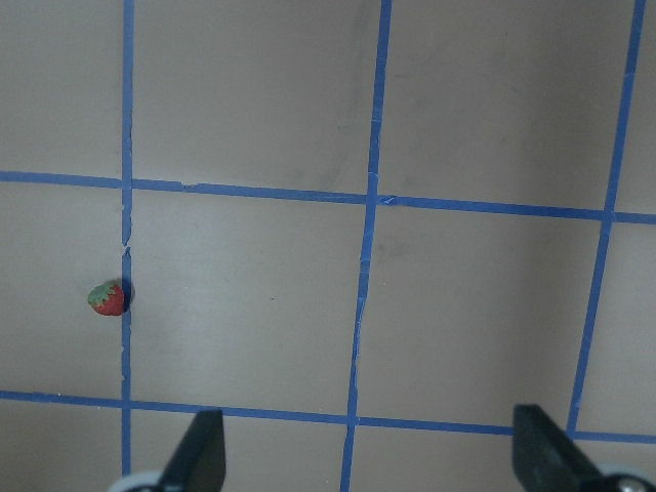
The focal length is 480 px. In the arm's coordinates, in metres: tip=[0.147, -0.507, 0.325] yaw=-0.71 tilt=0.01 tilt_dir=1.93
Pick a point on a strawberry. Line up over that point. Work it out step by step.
Strawberry: pixel (106, 297)
Going straight down, the gripper lands at: (346, 271)
Gap right in the image: about -0.237 m
Gap up in the image: about -0.015 m
Image right, in the arm's axes = (cos(yaw), sin(yaw)) = (cos(-0.71), sin(-0.71)) = (0.758, -0.652)
Image up, in the arm's axes = (-sin(yaw), cos(yaw)) = (0.652, 0.758)
Move = gap right * image right + gap up * image up = -0.237 * (0.758, -0.652) + (-0.015) * (0.652, 0.758) = (-0.189, 0.143) m
Goal = tip + move = (0.147, -0.507) + (-0.189, 0.143) = (-0.042, -0.364) m
Length of the move = sqrt((-0.189)^2 + 0.143^2) = 0.237 m
Lined up already (within 0.02 m)? 0.237 >= 0.02, so no
